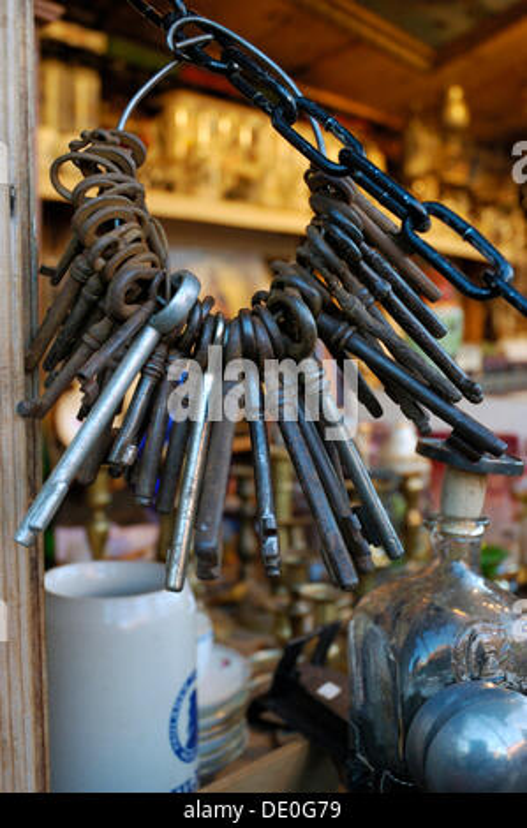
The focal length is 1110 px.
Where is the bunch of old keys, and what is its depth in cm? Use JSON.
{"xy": [279, 325], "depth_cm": 57.9}
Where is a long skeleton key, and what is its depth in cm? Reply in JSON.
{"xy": [191, 481], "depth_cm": 52.4}
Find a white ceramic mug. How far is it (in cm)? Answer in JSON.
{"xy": [120, 679], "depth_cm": 67.5}
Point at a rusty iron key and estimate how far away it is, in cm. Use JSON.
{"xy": [215, 476], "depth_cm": 52.3}
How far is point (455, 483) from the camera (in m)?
0.656
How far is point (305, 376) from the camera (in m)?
0.566
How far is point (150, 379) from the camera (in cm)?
54.9
